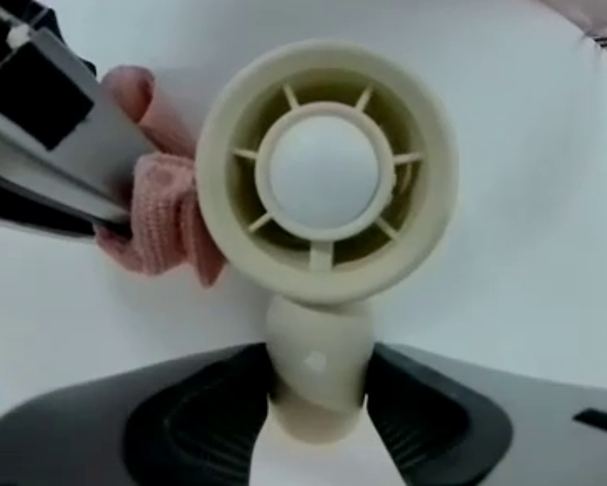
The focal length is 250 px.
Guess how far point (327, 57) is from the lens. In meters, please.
Around 0.055 m
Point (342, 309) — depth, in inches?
Around 3.3 in
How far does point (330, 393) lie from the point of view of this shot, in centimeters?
Around 8.4 cm
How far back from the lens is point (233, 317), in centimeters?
Around 11.3 cm
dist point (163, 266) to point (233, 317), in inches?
Around 1.9 in
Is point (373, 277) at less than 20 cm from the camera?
Yes
